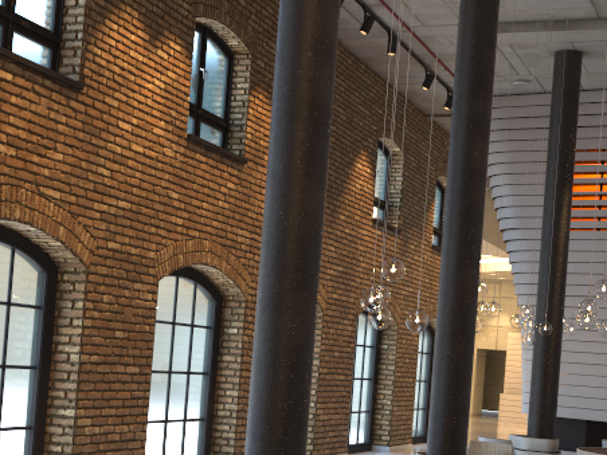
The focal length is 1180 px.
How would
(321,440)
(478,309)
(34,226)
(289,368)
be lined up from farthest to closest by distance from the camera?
(321,440), (478,309), (34,226), (289,368)

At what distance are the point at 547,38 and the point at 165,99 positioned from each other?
5.51 meters

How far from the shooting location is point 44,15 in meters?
10.9

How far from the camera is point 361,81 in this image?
60.7 ft

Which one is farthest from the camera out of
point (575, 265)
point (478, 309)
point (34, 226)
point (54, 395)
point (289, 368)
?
point (575, 265)

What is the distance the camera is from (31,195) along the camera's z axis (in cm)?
1021

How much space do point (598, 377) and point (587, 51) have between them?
541 cm

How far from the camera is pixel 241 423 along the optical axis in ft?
47.8

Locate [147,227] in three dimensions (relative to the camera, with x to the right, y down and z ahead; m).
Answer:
(-1.61, 0.00, 12.16)

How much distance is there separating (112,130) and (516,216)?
10.1 meters

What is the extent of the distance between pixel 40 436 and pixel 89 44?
370cm

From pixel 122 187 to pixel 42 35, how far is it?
1.73 meters

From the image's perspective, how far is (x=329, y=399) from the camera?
57.8 ft

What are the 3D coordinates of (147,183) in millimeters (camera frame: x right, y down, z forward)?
(-1612, -452, 12183)

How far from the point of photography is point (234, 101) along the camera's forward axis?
14.6 metres

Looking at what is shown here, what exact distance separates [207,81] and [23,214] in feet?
14.7

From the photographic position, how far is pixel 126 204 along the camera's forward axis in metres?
11.8

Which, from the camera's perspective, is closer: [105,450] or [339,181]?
[105,450]

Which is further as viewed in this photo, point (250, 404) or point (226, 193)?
point (226, 193)

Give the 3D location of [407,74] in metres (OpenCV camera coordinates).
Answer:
(1.63, -2.40, 19.14)

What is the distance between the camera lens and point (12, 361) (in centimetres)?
1061

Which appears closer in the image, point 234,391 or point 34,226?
point 34,226

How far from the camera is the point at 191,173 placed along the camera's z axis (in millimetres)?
13131
